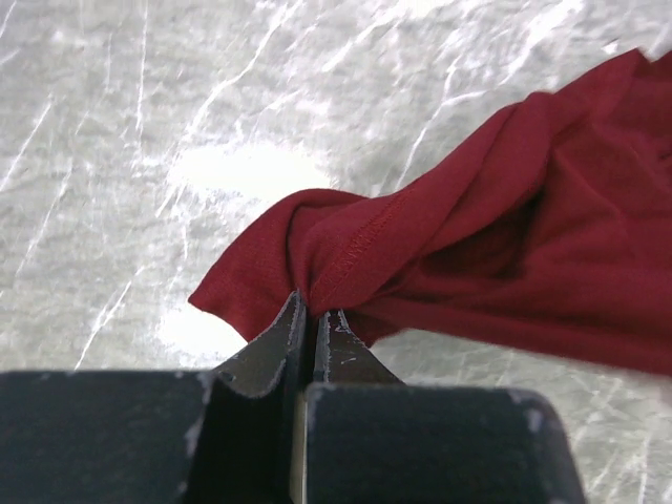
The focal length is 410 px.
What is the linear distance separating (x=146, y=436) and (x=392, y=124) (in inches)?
10.76

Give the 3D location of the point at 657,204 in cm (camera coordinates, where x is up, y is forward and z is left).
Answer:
(2.7, 21.9, -17.4)

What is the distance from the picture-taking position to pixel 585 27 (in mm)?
279

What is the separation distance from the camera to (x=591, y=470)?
29.3 cm

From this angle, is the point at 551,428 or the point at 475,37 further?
the point at 475,37

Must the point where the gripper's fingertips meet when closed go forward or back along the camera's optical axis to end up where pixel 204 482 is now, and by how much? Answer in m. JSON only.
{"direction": "back", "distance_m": 0.113}

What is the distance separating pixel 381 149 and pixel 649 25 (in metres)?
0.203

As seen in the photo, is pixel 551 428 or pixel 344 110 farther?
pixel 344 110

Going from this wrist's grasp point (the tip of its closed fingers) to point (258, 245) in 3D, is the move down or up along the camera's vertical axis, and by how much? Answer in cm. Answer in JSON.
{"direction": "up", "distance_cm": 2.2}

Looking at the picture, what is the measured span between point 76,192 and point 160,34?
121 mm

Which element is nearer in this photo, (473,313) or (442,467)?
(442,467)

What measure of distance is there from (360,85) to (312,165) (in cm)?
6.3

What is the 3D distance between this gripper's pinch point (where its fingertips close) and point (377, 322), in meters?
0.040

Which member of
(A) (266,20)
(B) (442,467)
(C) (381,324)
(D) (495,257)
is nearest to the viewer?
(B) (442,467)

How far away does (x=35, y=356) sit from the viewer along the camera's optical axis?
11.05 inches

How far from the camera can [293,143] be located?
0.278 meters

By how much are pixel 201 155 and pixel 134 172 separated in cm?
4.6

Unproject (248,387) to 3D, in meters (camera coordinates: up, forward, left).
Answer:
(-0.023, 0.070, 0.015)

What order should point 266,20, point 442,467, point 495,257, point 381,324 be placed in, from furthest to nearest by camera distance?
1. point 266,20
2. point 495,257
3. point 381,324
4. point 442,467

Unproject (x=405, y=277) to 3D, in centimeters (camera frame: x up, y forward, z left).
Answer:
(-1.0, 17.6, -3.0)

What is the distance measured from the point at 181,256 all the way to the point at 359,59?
0.180m

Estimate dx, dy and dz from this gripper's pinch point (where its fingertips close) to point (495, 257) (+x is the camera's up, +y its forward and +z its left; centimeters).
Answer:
(1.6, 6.5, -9.0)

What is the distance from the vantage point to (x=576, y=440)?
29.2 cm

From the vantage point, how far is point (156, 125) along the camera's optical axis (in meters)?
0.275

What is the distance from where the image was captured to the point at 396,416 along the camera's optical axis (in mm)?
32

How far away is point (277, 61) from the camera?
275mm

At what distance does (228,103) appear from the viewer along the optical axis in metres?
0.275
